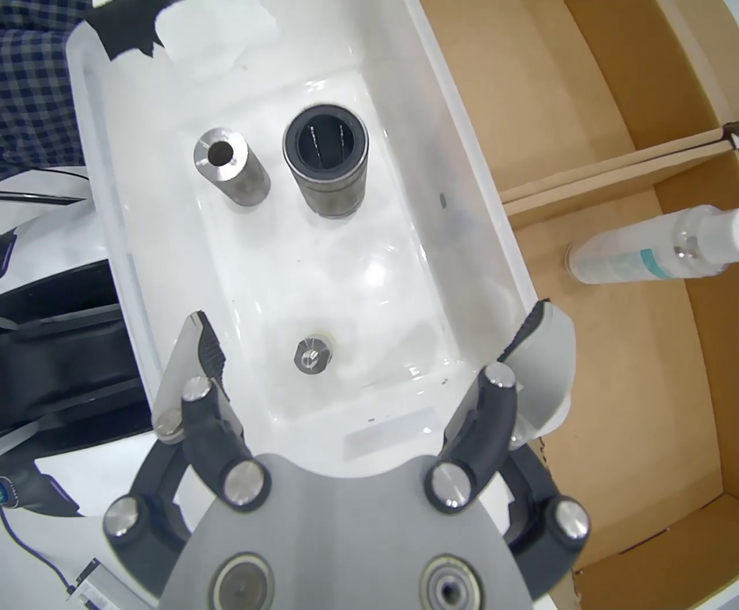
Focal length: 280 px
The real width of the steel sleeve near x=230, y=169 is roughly 34 millimeters.
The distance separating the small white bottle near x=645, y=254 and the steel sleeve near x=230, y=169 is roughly 265 millimeters.
